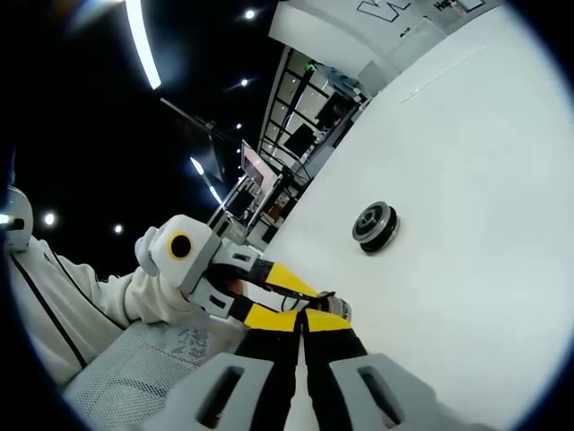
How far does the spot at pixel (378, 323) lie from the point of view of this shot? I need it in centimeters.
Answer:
roughly 9.8 centimeters
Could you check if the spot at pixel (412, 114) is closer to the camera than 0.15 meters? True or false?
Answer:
false
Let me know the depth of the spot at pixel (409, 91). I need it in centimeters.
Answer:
roughly 34.7 centimeters
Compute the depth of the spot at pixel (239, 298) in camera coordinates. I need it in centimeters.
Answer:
roughly 15.3 centimeters
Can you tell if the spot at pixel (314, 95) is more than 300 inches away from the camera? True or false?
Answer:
false
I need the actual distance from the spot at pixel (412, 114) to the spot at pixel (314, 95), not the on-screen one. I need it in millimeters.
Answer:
roughly 3889 millimeters
